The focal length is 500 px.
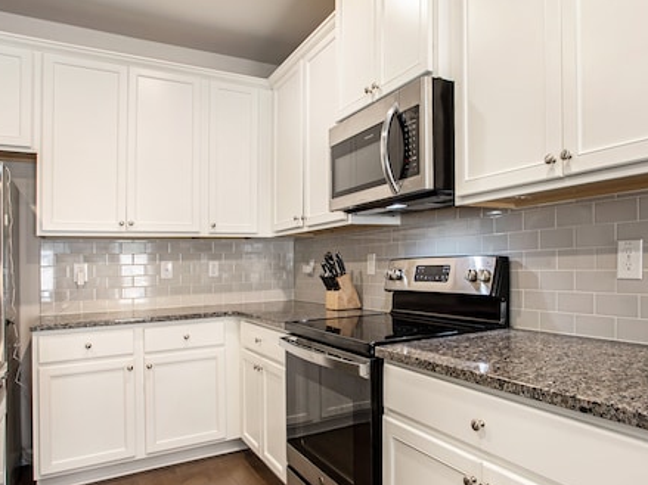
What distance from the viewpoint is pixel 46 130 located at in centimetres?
291

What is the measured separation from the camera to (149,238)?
320 centimetres

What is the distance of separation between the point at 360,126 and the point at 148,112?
5.21ft

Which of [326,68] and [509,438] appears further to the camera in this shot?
[326,68]

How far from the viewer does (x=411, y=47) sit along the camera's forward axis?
183cm

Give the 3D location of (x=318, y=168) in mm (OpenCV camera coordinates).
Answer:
(-24, -397, 2732)

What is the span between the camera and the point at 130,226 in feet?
10.0

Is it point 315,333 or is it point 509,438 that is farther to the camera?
point 315,333

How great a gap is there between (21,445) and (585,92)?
336 centimetres

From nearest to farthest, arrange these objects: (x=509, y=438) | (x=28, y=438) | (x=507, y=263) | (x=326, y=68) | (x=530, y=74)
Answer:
(x=509, y=438)
(x=530, y=74)
(x=507, y=263)
(x=326, y=68)
(x=28, y=438)

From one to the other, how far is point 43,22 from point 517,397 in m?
3.48

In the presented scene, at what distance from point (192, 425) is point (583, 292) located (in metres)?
2.29

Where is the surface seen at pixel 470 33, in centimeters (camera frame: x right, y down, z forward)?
(48, -68, 160)

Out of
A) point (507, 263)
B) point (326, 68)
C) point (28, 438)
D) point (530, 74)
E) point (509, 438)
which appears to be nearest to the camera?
point (509, 438)

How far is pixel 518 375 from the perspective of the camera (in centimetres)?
110

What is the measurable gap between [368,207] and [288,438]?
1.08 meters

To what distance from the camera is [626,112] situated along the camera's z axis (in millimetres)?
1133

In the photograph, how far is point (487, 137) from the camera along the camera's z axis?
1.54 metres

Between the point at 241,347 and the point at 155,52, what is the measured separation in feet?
6.79

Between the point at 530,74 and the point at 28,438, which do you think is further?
the point at 28,438

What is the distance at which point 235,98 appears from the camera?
3351 mm

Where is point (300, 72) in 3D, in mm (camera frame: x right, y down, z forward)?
(-125, -965, 2914)

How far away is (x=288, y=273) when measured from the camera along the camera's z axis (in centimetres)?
380
